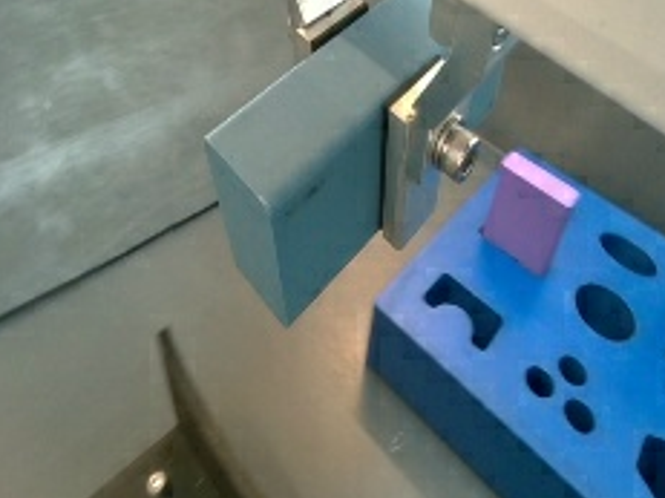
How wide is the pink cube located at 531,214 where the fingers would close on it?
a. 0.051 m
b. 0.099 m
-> a
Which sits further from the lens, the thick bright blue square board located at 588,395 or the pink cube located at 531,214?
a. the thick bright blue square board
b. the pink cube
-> b
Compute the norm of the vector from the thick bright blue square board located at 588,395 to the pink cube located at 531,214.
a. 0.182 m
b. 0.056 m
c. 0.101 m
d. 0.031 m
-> c
